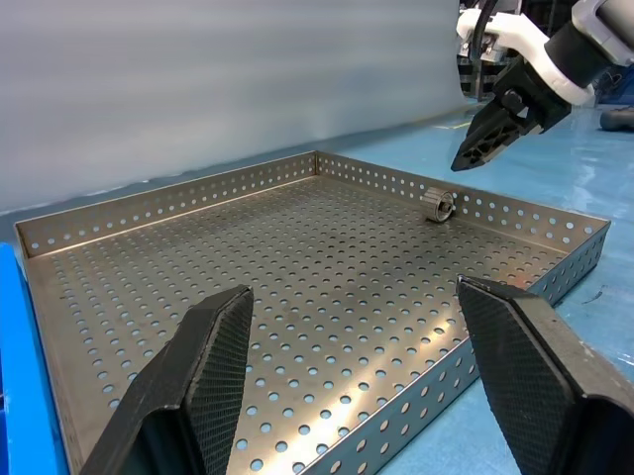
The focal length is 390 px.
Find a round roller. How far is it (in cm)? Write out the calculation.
Pixel: (437, 202)
Opposite edges: (433, 220), (441, 189)
Apparent size = sqrt((441 - 433)^2 + (220 - 189)^2) = 32 px
Physical size ≈ 3.3 cm
Distance = focal length * physical size / apparent size = 390 * 3.3 / 32 = 40.2 cm
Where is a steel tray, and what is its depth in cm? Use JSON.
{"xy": [360, 355], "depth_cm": 24.4}
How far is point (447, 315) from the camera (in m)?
0.275
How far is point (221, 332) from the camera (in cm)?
7.9
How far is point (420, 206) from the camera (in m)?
0.452
